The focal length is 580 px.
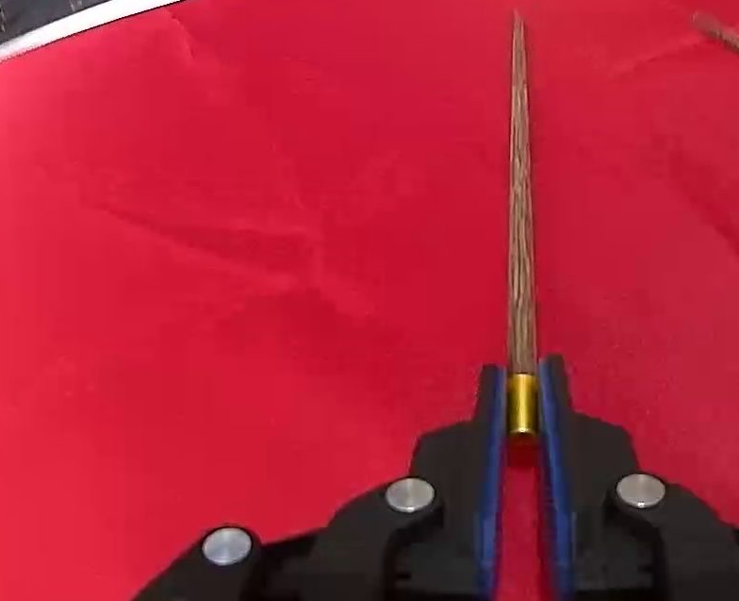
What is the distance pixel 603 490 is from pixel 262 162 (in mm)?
195

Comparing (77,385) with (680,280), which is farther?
(77,385)

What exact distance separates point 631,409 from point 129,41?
0.402 metres

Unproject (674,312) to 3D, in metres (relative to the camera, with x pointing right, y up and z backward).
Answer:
(0.087, -0.005, -0.152)

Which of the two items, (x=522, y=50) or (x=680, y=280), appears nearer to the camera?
(x=680, y=280)

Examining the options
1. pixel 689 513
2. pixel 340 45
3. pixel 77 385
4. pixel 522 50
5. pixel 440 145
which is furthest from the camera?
pixel 340 45

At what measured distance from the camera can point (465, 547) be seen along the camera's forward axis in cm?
7.5

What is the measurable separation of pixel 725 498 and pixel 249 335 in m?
0.141

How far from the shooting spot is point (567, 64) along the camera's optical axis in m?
0.250

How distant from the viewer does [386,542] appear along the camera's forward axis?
74 millimetres

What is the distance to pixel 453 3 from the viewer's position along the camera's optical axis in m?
0.314

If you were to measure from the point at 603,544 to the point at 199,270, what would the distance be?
0.166 metres

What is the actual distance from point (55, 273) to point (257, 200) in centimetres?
9.4

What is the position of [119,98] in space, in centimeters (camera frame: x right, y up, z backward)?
(-15.5, 11.2, -31.0)

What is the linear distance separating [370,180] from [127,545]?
151mm

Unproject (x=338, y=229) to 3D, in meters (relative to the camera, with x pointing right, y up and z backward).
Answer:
(-0.011, 0.024, -0.202)

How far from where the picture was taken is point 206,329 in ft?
0.602

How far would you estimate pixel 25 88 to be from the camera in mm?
368

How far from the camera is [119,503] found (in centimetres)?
14.9

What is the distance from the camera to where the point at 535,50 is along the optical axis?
0.263 m

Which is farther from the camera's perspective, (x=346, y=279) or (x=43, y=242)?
(x=43, y=242)

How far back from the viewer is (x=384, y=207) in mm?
205

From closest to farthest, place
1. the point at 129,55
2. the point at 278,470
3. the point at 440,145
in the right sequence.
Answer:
the point at 278,470
the point at 440,145
the point at 129,55
